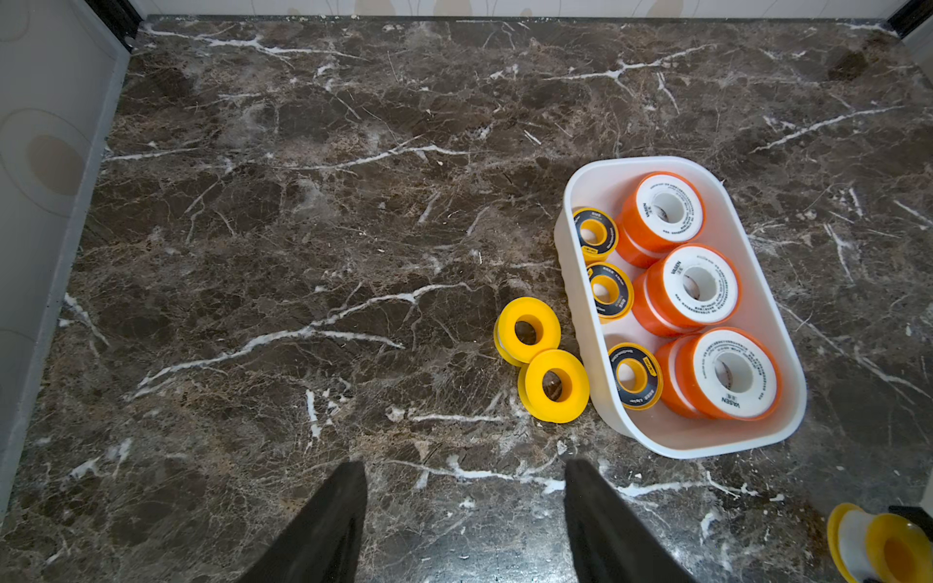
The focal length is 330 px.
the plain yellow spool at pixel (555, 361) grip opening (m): 0.06
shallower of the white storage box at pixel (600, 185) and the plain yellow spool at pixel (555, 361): plain yellow spool
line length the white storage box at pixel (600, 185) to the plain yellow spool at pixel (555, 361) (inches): 7
